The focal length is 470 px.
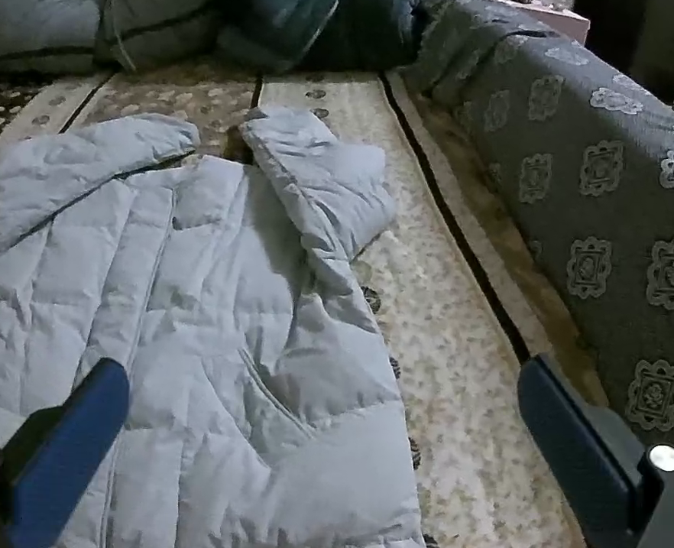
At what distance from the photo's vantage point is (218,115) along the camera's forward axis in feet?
2.896

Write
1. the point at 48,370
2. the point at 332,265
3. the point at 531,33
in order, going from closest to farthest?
the point at 48,370 → the point at 332,265 → the point at 531,33

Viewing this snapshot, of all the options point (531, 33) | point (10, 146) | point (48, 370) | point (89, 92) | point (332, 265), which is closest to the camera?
point (48, 370)

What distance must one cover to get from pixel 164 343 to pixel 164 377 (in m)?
0.040

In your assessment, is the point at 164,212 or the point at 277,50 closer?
the point at 164,212

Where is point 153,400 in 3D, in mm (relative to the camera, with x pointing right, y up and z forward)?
(-157, -113, 377)

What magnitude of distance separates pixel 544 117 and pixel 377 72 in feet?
1.963

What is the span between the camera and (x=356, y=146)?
657 mm

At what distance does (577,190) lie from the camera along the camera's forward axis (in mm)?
527

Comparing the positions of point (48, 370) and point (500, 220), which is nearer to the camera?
point (48, 370)

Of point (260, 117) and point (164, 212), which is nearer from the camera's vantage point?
point (164, 212)

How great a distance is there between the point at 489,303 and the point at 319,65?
2.604ft

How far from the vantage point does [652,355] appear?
38.3cm

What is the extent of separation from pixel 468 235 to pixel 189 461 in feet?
1.541

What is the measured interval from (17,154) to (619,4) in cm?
247.2

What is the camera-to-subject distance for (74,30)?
3.281 ft

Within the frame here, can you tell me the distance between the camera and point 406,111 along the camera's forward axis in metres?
0.913

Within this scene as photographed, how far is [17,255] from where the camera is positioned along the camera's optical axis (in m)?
0.500

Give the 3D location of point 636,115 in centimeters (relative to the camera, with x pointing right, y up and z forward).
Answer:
(37.9, 18.7, 47.9)

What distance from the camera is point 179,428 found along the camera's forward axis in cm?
36.5

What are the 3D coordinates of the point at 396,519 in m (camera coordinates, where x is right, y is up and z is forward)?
(0.045, -0.185, 0.317)

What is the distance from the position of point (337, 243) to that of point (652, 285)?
1.143 ft

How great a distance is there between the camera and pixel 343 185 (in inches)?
22.95
